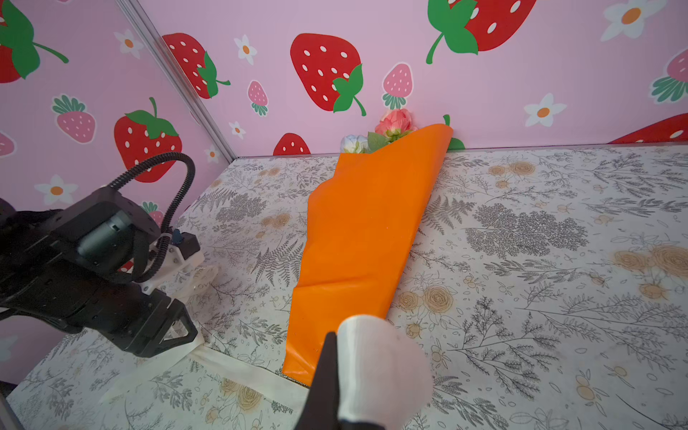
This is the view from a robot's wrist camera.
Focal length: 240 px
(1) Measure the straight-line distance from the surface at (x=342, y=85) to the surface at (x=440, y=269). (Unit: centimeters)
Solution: Approximately 45.1 cm.
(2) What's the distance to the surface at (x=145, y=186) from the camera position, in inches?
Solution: Approximately 27.3 in.
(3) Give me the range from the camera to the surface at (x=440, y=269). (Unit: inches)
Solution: Approximately 14.7 in.
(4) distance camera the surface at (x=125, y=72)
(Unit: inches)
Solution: Approximately 25.2 in.
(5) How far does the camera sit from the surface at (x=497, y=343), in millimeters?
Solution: Approximately 289 mm.
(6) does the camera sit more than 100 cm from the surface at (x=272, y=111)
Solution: No.
